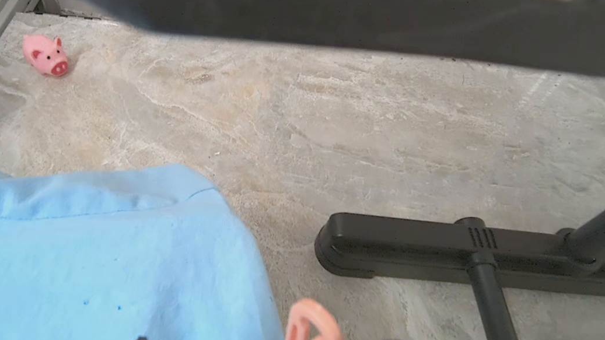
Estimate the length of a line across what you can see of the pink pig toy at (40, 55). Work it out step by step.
Physical span ~ 4.2 cm
Edge pixels: (24, 55), (66, 55)
Span in the image = 66 - 24 = 42 px
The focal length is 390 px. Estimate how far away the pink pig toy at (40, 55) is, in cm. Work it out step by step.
Depth = focal length * physical span / span in the image = 390 * 4.2 / 42 = 39.0 cm
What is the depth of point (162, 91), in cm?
41.6
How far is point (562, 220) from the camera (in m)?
0.367
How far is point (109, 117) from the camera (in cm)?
38.8
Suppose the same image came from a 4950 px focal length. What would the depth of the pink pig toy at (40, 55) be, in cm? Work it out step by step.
Depth = focal length * physical span / span in the image = 4950 * 4.2 / 42 = 495.0 cm
